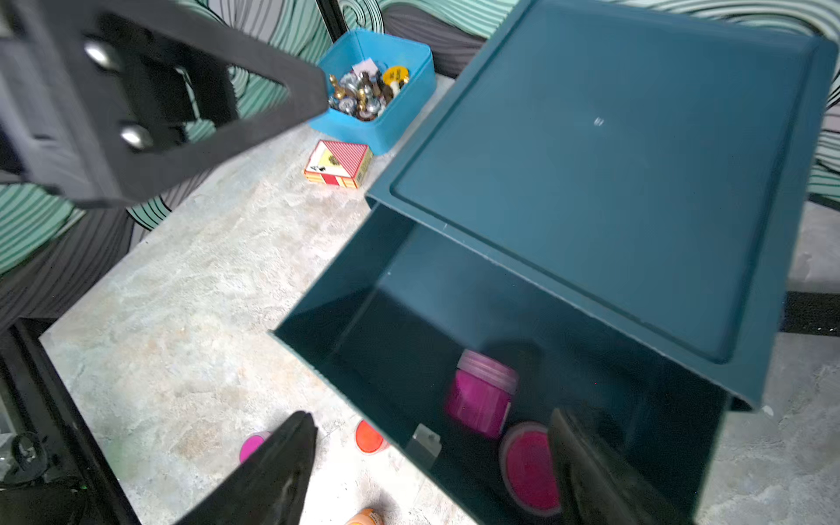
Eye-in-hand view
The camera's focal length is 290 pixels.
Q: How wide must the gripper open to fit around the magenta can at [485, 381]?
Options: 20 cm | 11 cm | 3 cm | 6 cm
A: 3 cm
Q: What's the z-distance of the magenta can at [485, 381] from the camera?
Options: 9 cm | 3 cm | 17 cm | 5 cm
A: 17 cm
